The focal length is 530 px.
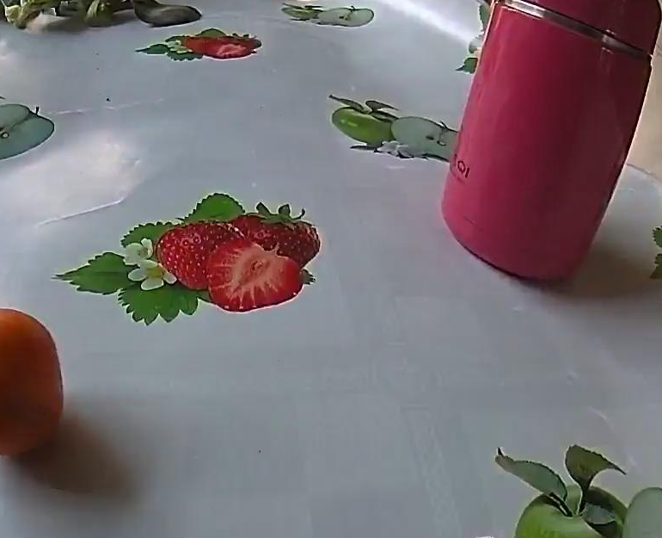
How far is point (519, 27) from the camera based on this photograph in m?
0.17

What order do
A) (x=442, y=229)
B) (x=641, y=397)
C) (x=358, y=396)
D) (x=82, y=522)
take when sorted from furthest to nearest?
(x=442, y=229)
(x=641, y=397)
(x=358, y=396)
(x=82, y=522)

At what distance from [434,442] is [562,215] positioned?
0.11 meters

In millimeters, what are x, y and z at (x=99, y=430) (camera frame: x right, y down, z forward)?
(-58, 40, 119)

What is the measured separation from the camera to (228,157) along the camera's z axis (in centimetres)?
25.5

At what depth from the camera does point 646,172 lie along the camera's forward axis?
28.1 cm

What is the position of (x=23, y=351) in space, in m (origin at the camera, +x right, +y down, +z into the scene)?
(-0.065, 0.015, 0.099)

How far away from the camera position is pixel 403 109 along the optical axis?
1.136ft

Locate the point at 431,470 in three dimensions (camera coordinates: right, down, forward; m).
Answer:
(0.027, 0.051, 0.129)

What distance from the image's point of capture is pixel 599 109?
0.17m

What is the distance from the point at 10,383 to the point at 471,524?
114mm

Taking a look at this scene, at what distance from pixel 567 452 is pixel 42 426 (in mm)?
145

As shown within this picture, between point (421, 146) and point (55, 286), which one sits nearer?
point (55, 286)

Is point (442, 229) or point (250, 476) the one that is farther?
point (442, 229)

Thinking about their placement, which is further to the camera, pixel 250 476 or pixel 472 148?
pixel 472 148

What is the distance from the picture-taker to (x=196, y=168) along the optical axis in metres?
0.24

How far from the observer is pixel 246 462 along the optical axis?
12.1cm

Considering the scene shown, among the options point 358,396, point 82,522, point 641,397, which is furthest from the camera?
point 641,397

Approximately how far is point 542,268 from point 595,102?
71 mm

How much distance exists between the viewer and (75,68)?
330 millimetres

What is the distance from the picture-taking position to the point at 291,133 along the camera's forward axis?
0.29m

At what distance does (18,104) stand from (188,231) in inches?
7.29

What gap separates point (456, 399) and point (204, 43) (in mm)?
349
